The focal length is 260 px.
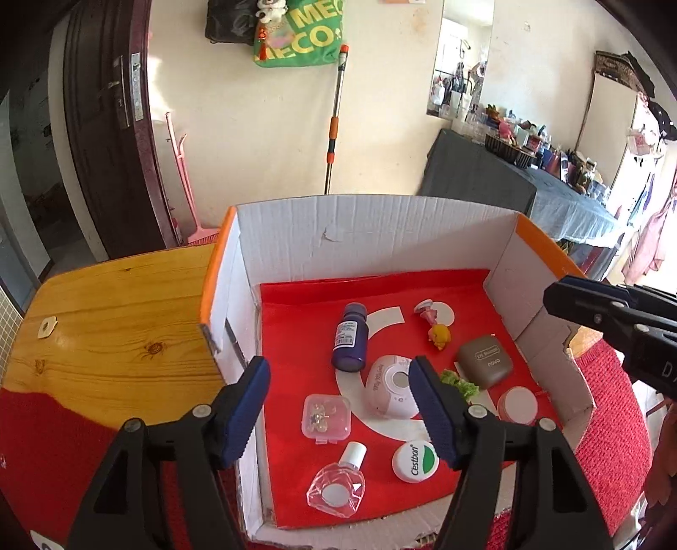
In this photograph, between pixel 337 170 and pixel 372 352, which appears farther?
pixel 337 170

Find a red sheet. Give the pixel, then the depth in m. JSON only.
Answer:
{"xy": [466, 288], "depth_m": 0.281}

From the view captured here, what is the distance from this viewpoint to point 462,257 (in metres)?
0.25

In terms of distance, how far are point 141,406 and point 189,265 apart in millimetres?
188

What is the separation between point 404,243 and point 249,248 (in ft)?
0.45

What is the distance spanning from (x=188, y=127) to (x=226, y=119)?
0.18 meters

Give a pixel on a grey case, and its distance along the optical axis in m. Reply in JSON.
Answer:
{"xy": [485, 366], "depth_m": 0.194}

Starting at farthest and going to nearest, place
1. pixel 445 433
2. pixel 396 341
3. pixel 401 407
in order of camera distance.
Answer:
pixel 396 341 > pixel 401 407 > pixel 445 433

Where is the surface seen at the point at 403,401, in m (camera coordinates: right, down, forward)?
(0.045, 0.076, 0.168)

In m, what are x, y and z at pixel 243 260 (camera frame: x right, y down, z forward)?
(-0.080, -0.028, 0.206)

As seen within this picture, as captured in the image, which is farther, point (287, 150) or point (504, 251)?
point (287, 150)

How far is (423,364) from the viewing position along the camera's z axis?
10.1 cm

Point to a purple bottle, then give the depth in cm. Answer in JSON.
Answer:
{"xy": [350, 339], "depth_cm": 19.9}

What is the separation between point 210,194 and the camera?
3.588 feet

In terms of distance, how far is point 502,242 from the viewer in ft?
0.80

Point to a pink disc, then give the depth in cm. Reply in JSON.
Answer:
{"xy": [520, 405], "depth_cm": 16.7}

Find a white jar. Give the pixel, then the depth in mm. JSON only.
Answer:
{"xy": [415, 461], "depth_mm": 142}

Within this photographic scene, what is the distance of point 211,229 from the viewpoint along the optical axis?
4.023 feet

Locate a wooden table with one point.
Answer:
(114, 322)

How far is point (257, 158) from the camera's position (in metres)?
1.02

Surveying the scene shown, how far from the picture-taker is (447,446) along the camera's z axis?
67mm

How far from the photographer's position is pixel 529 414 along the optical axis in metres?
0.16

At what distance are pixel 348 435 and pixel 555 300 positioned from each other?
0.16m
